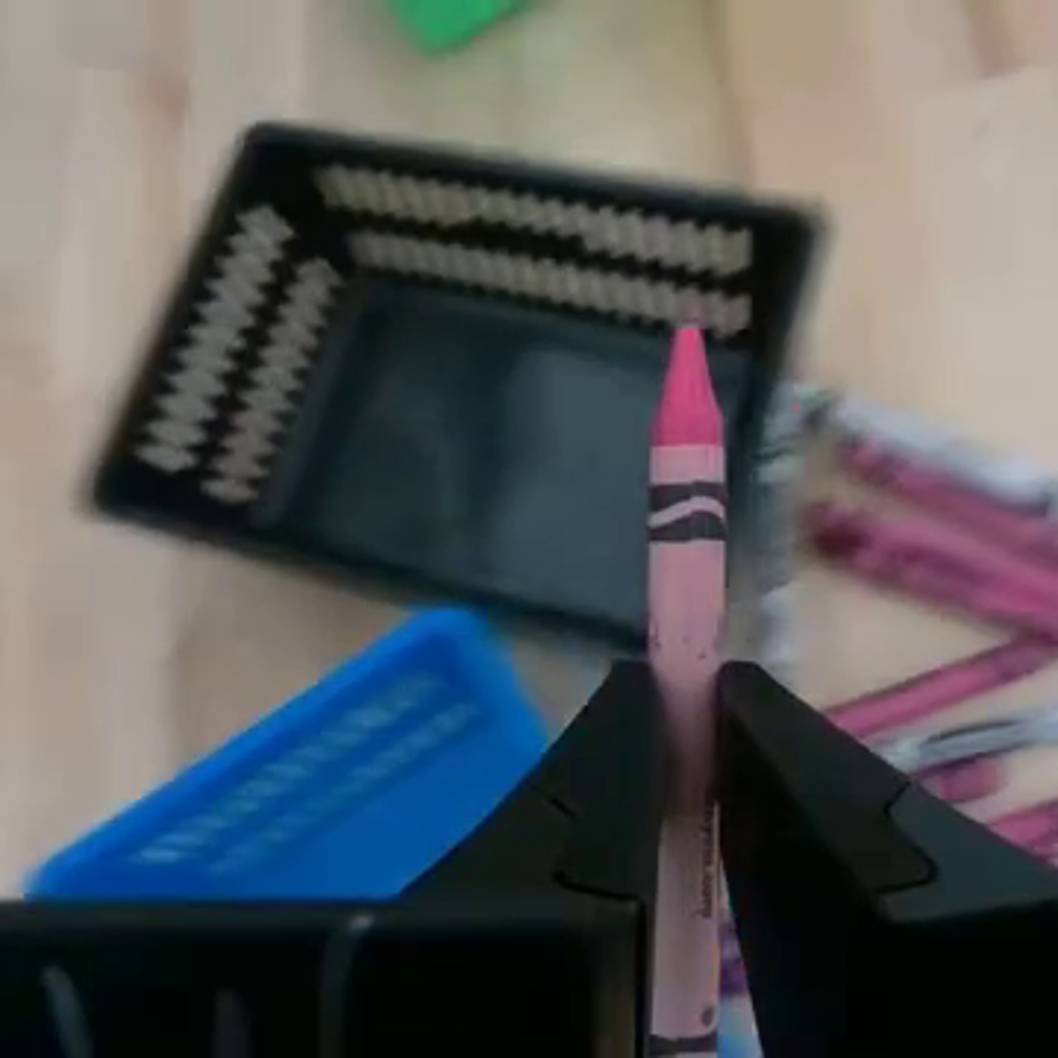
Would the black tray at 386,424 turn out narrow enough for fingers spreading to 0.11 metres?
no
To get the pink crayon at 856,542 over to the black tray at 386,424, would it have to go right or left in the image?
left
